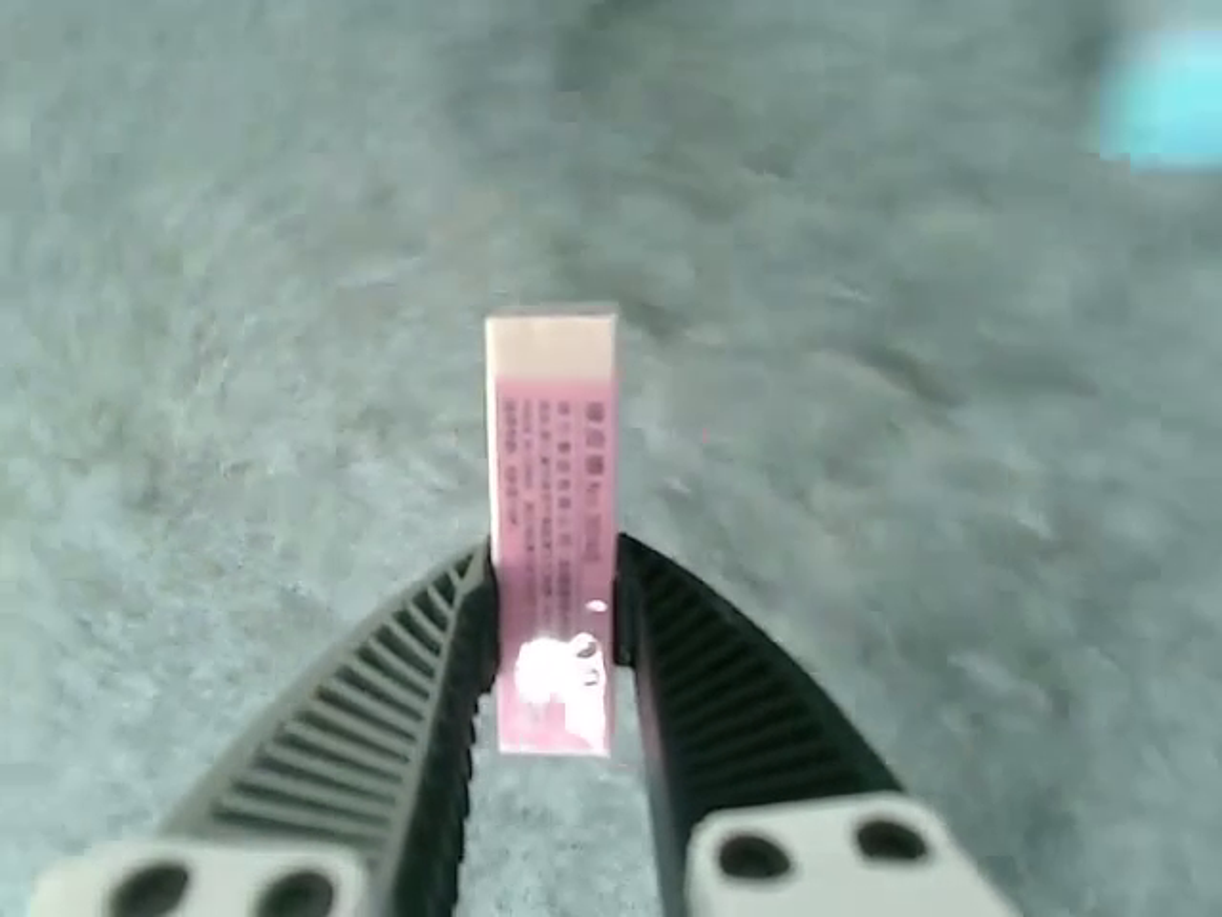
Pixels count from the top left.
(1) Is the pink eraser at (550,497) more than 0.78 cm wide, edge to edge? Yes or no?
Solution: yes
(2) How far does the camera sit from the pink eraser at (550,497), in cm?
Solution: Roughly 12.0 cm from the viewpoint.
